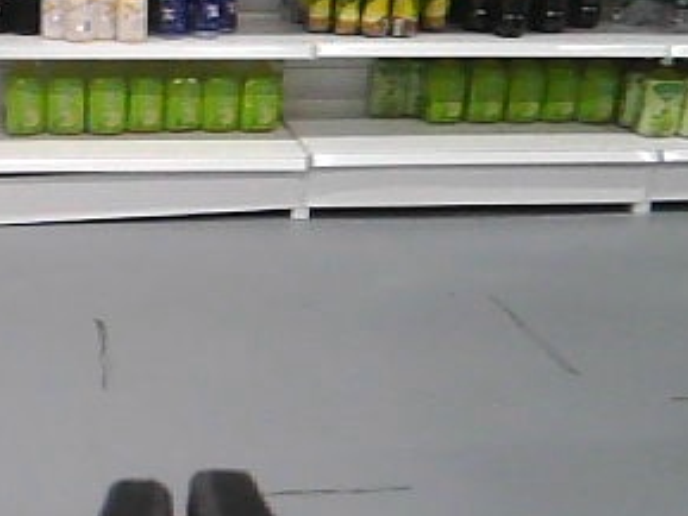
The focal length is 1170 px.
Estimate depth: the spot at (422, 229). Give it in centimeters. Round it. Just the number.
283

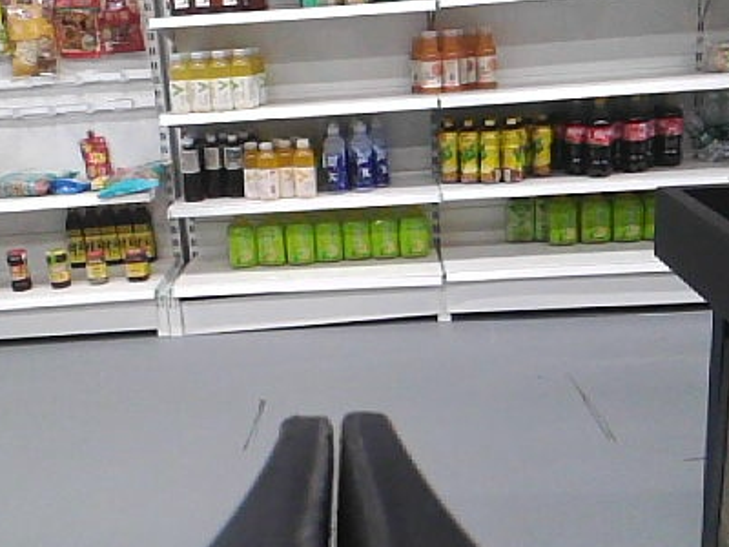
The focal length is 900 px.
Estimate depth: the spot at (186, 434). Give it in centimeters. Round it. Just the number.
223

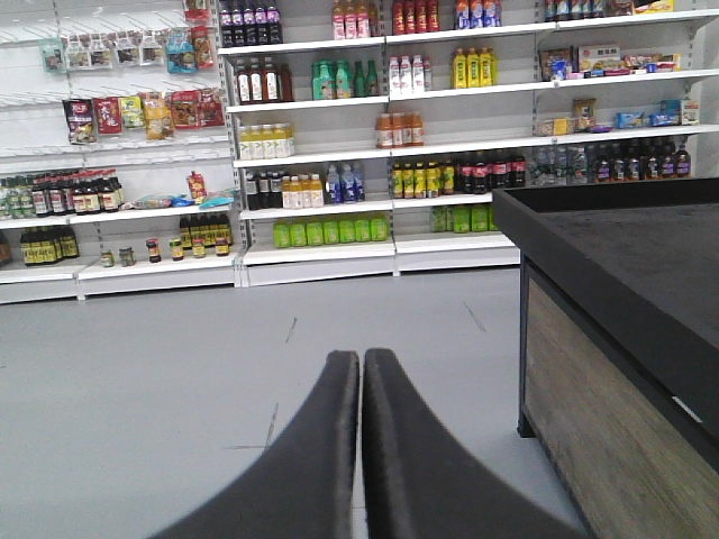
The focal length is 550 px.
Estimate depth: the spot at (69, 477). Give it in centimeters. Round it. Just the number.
161

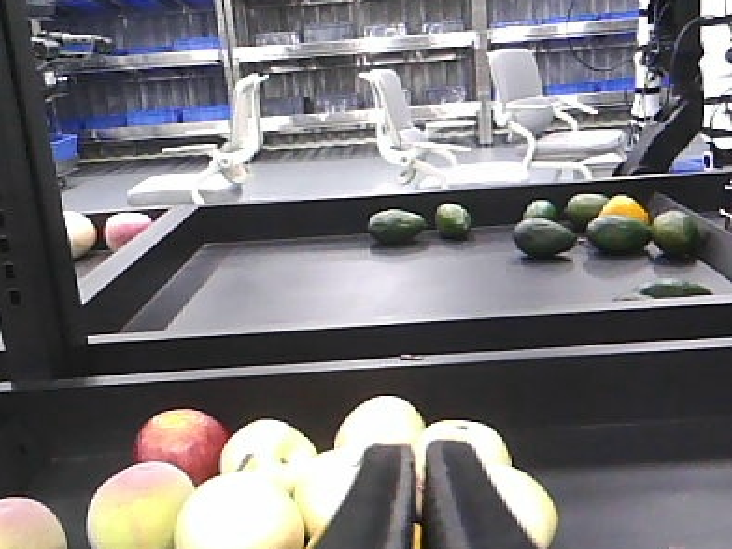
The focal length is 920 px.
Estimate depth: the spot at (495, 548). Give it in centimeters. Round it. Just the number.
9

